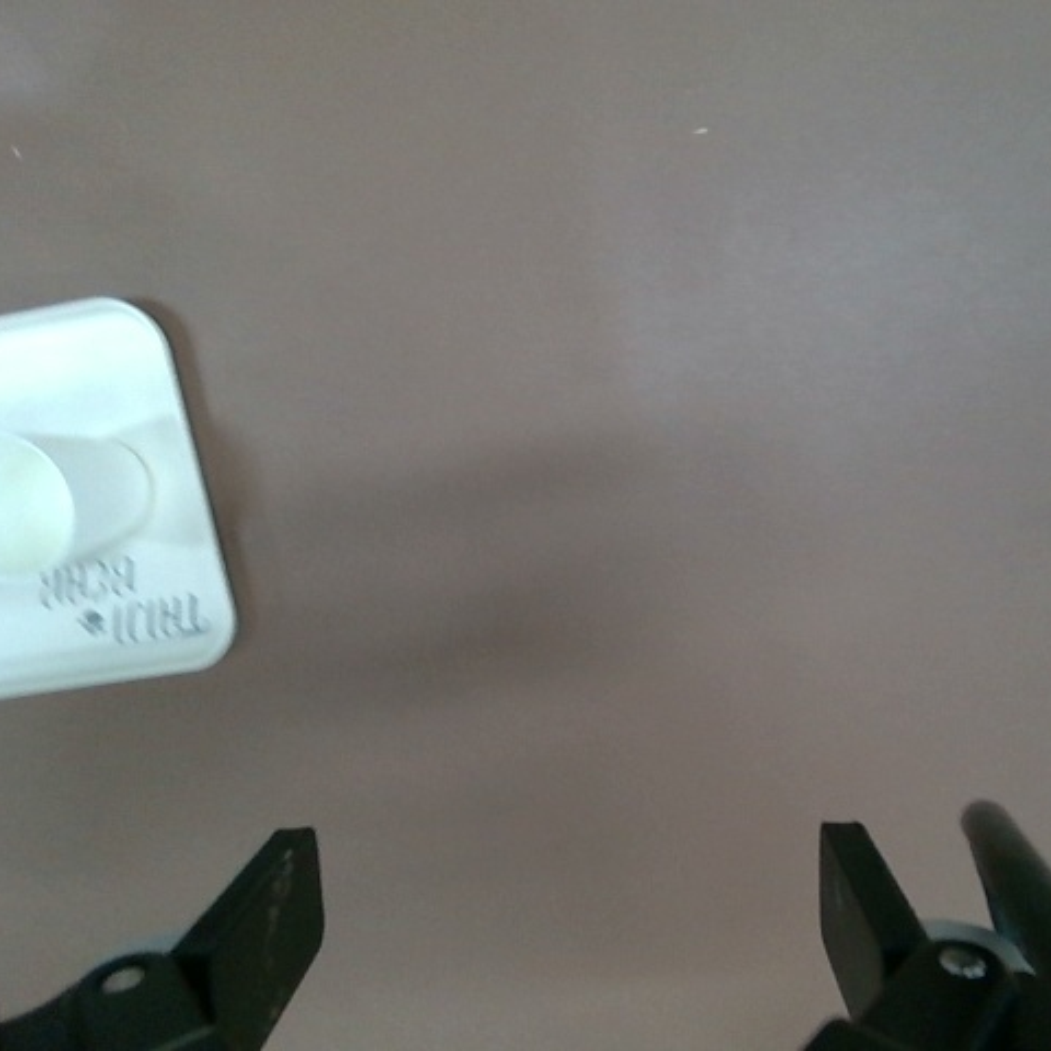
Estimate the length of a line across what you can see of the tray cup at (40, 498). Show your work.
True size ≈ 6.9 cm
Edge pixels: (40, 436), (40, 572)
Size in pixels = 572 - 436 = 136 px
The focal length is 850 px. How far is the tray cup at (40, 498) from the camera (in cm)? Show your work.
Depth = focal length * true size / size in pixels = 850 * 6.9 / 136 = 43.1 cm
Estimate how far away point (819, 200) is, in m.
0.447
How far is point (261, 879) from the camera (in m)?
0.129
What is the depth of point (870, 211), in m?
0.446
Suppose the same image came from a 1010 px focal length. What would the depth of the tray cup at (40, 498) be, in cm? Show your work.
Depth = focal length * true size / size in pixels = 1010 * 6.9 / 136 = 51.2 cm
